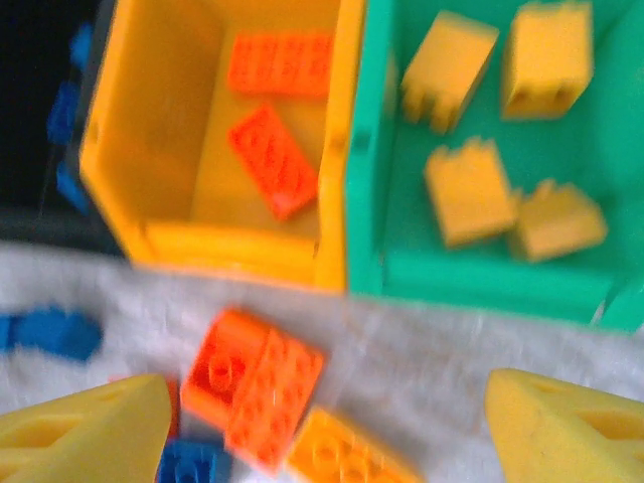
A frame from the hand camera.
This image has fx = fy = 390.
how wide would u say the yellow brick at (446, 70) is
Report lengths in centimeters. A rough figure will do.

about 3 centimeters

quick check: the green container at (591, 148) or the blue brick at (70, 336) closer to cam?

the green container

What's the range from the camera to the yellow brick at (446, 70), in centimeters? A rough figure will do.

about 19 centimeters

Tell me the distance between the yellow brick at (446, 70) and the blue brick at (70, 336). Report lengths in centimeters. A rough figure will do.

about 25 centimeters

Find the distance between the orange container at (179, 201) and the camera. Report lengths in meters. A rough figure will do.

about 0.23 meters

